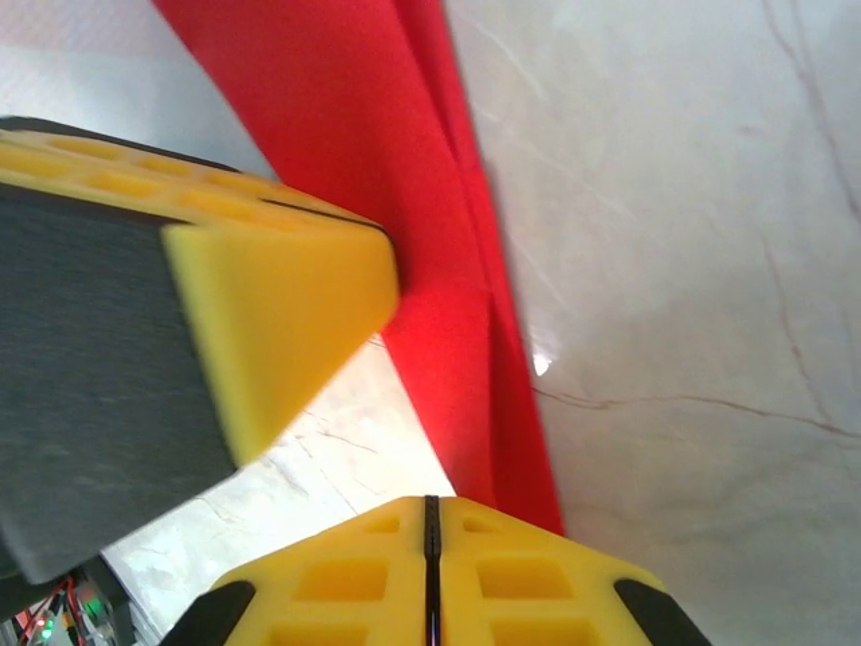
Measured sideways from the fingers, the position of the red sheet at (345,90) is 0.6 inches left.
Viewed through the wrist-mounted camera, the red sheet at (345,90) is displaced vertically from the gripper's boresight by 2.7 inches up.
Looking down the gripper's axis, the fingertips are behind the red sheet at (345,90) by 1.3 inches.
